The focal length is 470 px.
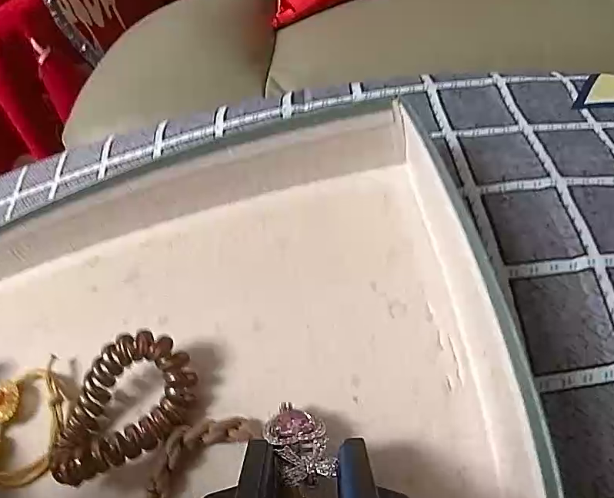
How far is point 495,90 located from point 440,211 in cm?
11.9

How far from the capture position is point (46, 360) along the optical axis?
0.18 m

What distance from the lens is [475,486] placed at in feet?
0.37

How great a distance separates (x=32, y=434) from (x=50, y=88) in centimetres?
64.4

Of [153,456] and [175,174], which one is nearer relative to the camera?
[153,456]

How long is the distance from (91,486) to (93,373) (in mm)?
40

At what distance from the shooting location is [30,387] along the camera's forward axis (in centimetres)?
16.9

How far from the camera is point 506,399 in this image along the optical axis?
11.1 centimetres

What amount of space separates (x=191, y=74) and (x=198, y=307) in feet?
1.28

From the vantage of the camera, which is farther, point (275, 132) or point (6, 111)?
point (6, 111)

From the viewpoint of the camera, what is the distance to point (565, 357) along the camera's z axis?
0.434ft

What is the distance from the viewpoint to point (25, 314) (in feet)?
0.66

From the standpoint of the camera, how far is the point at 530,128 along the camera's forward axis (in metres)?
0.21

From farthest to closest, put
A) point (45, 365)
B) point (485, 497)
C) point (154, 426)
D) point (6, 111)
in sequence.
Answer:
1. point (6, 111)
2. point (45, 365)
3. point (154, 426)
4. point (485, 497)

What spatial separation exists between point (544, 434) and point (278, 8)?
694 mm

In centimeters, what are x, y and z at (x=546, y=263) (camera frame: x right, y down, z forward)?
(8.7, 0.2, 15.7)

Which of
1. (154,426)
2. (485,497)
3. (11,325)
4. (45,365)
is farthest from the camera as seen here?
(11,325)

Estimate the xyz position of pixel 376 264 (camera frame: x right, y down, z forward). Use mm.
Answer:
(25, 5, 171)

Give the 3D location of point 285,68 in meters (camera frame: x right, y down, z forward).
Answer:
(-0.023, -0.200, 0.495)

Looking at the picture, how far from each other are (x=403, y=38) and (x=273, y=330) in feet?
1.43

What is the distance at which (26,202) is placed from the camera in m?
0.28

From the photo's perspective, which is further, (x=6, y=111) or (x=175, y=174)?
(x=6, y=111)

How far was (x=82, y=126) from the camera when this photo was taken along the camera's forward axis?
48.7 centimetres
